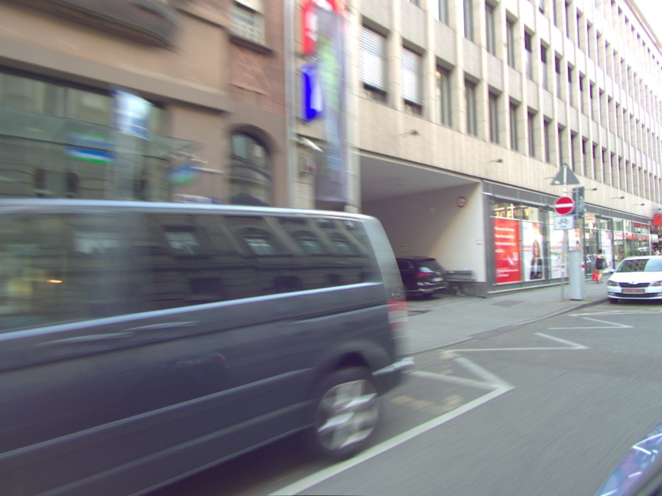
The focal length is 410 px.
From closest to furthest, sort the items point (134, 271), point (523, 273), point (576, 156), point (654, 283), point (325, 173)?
point (134, 271) → point (325, 173) → point (654, 283) → point (523, 273) → point (576, 156)

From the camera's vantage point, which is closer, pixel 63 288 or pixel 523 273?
pixel 63 288

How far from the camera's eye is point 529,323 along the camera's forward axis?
10.0 meters

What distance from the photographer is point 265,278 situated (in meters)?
2.88

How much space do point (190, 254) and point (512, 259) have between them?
50.7ft

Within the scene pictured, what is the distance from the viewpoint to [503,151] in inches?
617

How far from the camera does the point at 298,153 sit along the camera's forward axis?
9303 millimetres

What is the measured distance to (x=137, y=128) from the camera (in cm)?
450

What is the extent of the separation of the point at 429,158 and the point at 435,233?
4.46m

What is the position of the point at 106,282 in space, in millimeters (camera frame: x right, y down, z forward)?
(-1207, 180, 2160)

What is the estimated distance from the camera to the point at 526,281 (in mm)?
16578

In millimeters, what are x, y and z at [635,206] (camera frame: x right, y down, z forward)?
(20418, -2720, 28306)

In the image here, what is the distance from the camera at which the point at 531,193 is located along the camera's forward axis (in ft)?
57.3

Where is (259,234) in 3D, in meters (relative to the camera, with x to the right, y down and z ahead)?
(-0.51, -0.09, 2.89)

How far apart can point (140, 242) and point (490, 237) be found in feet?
46.8

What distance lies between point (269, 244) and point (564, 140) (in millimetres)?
22090

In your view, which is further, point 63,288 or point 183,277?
point 183,277

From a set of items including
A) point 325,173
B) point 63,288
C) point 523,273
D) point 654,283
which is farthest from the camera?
point 523,273

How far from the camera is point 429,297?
48.0 feet

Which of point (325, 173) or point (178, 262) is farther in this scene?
point (325, 173)

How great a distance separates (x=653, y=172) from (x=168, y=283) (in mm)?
39577

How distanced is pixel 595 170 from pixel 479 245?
42.1 ft

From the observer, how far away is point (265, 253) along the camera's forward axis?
283 centimetres
